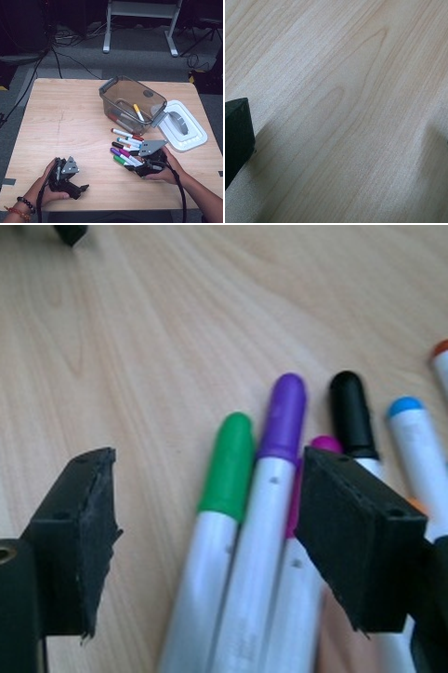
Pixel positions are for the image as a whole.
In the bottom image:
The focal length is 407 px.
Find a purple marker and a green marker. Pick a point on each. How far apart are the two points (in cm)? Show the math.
Purple marker: pixel (280, 425), depth ≈ 16.4 cm
Green marker: pixel (228, 464), depth ≈ 15.5 cm
Offset in the image plane ≈ 2.7 cm
Depth offset = 16.4 - 15.5 = 0.9 cm
Distance = sqrt(offset in the image plane^2 + depth offset^2) = sqrt(2.7^2 + 0.9^2) = 2.8 cm
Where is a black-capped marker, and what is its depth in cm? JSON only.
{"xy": [349, 409], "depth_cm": 17.1}
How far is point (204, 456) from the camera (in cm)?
17.2
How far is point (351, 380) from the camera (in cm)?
17.7
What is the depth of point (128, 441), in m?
0.174
